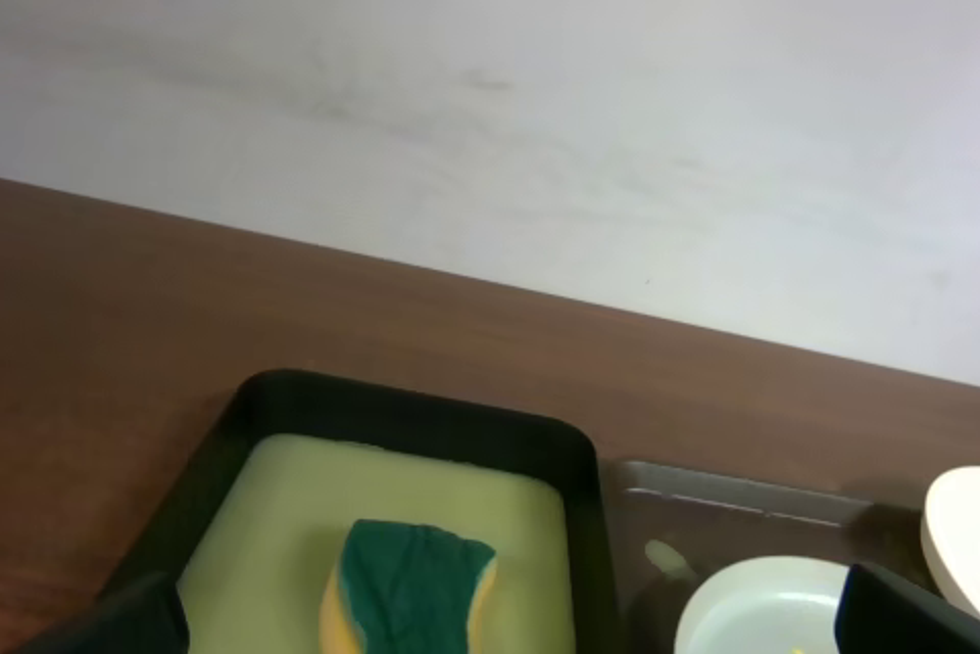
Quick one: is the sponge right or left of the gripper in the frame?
Left
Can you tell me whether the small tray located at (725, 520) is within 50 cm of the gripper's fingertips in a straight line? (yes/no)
Yes
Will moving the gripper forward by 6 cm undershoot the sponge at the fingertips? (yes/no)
Yes
